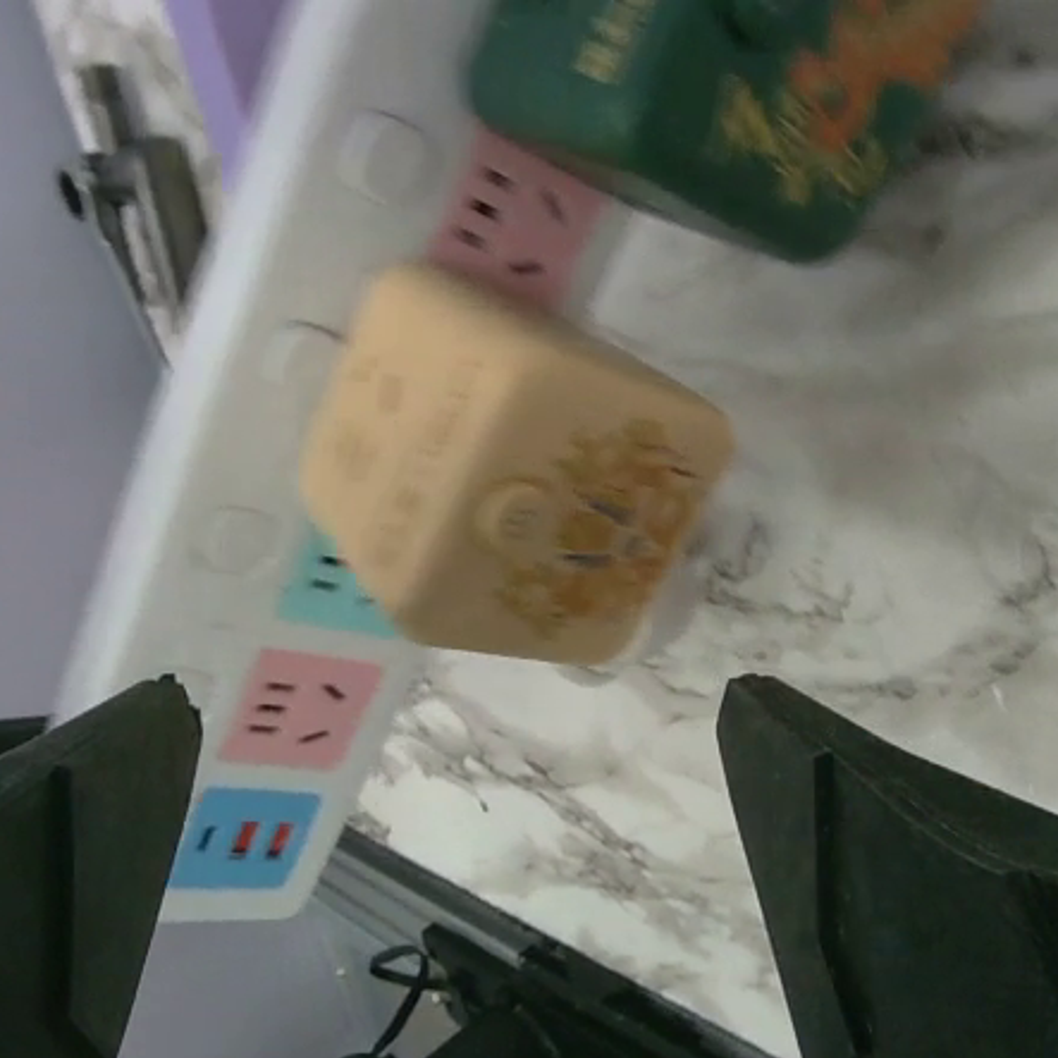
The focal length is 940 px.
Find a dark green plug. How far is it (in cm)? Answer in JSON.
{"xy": [727, 94], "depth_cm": 13.5}
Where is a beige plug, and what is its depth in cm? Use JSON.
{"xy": [514, 466], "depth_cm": 15.6}
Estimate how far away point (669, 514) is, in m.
0.176
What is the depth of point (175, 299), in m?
0.455
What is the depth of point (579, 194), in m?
0.195
